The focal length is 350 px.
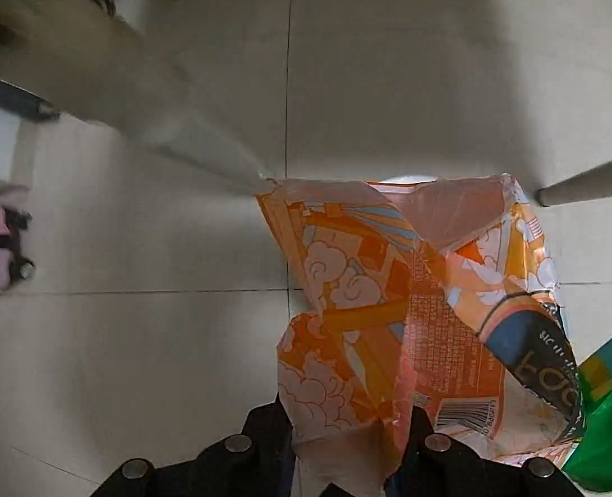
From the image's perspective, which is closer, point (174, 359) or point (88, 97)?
point (88, 97)

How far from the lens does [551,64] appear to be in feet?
1.980

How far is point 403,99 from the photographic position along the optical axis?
0.644 meters

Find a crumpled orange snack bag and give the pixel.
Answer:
(405, 311)

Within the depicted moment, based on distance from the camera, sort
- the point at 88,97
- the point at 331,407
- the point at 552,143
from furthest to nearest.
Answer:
the point at 552,143 → the point at 88,97 → the point at 331,407

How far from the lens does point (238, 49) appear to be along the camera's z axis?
69.4cm

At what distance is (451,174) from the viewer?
2.057ft

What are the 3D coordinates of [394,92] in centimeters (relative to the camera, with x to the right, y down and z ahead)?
(17.4, -32.7, 64.7)

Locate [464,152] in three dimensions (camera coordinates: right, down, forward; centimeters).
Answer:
(31.3, -20.2, 62.5)

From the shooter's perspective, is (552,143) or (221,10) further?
(221,10)

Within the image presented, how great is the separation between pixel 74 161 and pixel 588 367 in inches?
40.06

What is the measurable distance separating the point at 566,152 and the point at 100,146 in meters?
1.101

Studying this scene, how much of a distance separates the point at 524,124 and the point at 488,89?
0.110 m

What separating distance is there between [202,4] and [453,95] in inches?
26.47

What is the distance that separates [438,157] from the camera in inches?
24.86

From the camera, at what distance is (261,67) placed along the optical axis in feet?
2.244

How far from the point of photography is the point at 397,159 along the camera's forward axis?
0.641 meters

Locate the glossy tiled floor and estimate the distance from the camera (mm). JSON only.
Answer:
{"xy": [136, 345], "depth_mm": 693}

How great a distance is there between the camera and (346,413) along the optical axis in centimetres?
8.1
